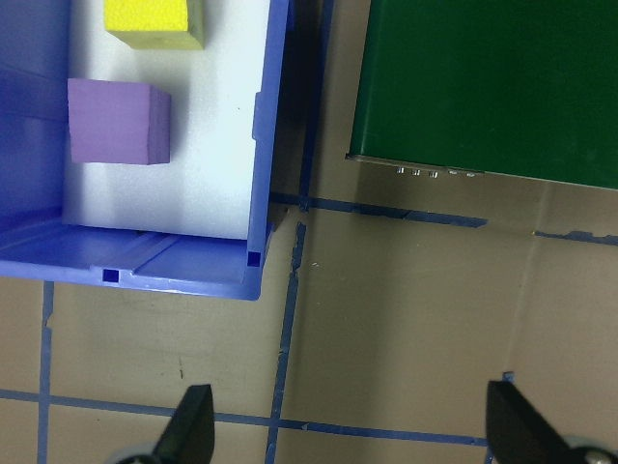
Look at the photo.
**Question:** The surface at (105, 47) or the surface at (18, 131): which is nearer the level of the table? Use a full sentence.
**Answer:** Of the surface at (105, 47) and the surface at (18, 131), the surface at (105, 47) is lower.

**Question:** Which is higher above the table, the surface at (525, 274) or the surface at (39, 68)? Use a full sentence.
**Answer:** The one that's higher is the surface at (39, 68).

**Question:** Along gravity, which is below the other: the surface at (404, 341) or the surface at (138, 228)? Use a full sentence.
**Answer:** Of the surface at (404, 341) and the surface at (138, 228), the surface at (404, 341) is lower.

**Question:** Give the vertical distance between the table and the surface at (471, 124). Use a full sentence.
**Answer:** The surface at (471, 124) is 71 mm above the table.

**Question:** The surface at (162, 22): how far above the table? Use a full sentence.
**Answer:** Measured up from the table, the surface at (162, 22) is at 95 mm.

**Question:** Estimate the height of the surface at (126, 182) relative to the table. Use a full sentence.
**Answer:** The surface at (126, 182) is 35 mm above the table.

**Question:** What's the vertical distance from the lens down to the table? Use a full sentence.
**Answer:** The lens's height over the table is 435 mm.

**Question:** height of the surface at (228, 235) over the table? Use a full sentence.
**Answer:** The surface at (228, 235) is 35 mm above the table.

